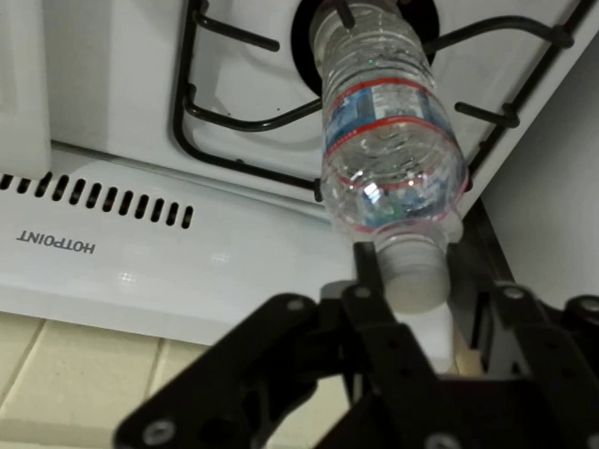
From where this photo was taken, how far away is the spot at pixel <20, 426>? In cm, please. 28.5 cm
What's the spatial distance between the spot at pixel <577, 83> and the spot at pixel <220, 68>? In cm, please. 27.3 cm
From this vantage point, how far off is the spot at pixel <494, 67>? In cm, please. 30.8 cm
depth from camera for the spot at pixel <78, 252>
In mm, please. 312 mm
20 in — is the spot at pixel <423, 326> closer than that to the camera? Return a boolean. true
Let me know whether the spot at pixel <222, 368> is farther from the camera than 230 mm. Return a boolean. false
